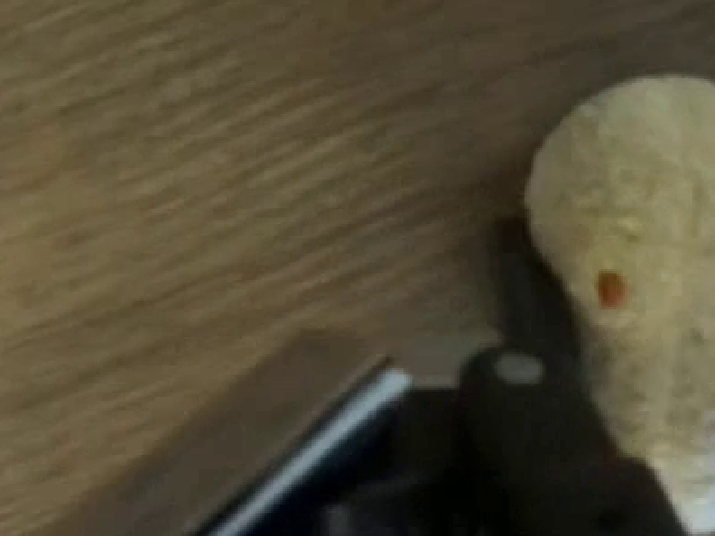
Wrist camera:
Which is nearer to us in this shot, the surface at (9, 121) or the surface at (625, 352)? the surface at (625, 352)
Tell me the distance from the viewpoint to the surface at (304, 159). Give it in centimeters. 17.0 centimeters
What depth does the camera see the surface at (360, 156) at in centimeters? 16.9 centimeters
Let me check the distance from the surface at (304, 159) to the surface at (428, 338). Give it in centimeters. 3.0 centimeters
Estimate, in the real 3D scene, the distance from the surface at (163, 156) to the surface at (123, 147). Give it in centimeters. 0.5 centimeters
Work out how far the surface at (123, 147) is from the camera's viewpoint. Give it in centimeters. 17.0 centimeters
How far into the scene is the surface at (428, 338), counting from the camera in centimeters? 17.9 centimeters
